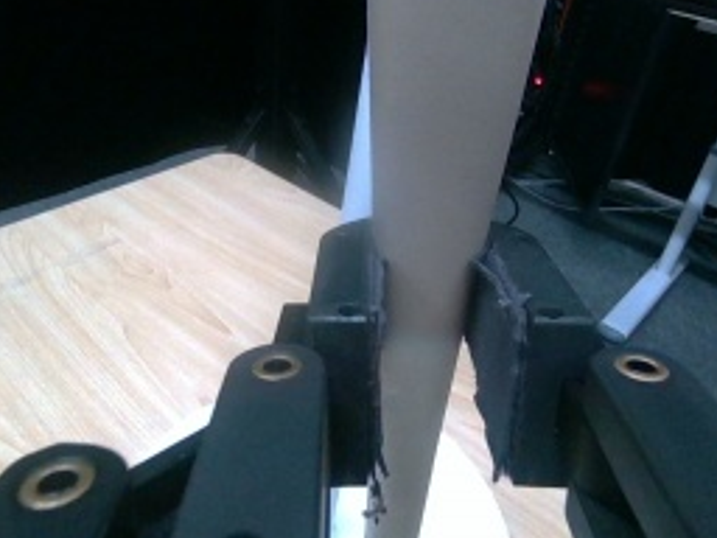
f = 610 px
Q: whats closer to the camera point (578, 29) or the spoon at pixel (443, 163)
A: The spoon at pixel (443, 163) is closest.
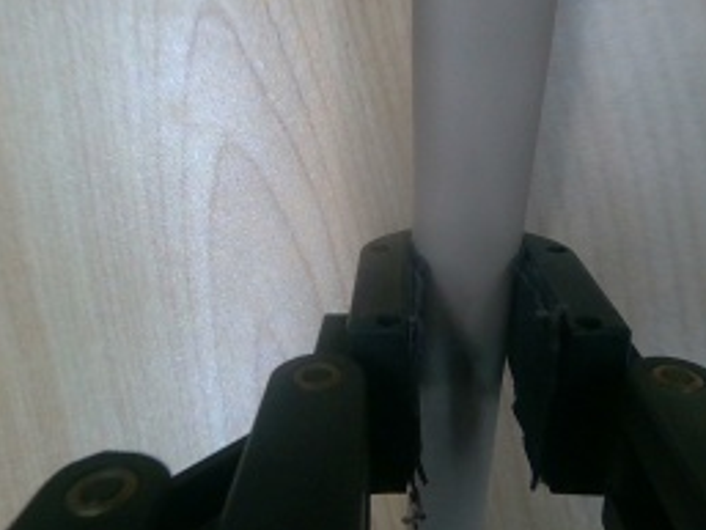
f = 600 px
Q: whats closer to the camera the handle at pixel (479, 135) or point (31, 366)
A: The handle at pixel (479, 135) is closest.
